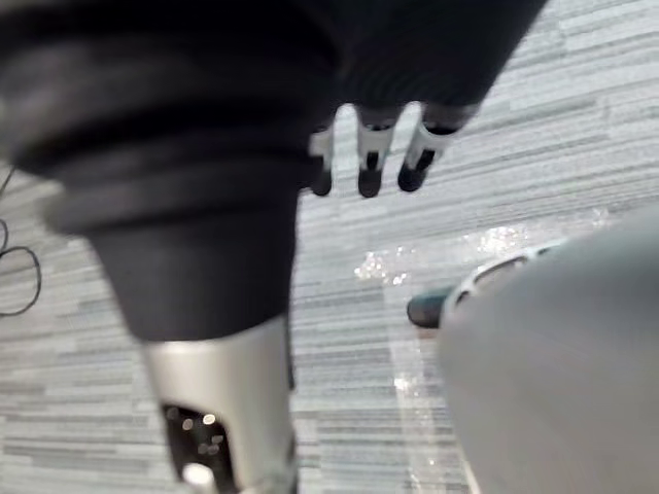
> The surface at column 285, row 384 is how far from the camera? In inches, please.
Roughly 2.5 in.
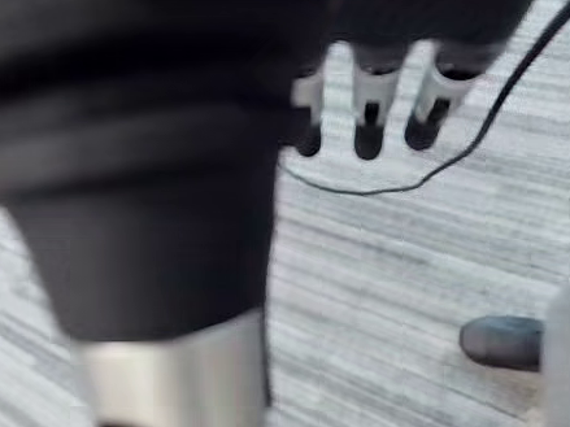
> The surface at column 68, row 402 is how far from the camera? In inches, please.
Roughly 29.4 in.
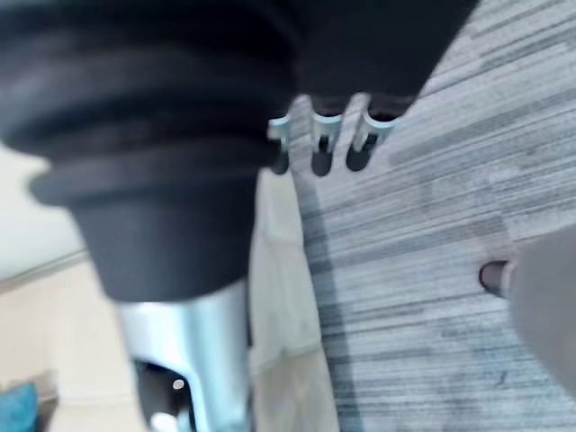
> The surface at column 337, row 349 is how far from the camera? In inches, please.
Roughly 24.6 in.
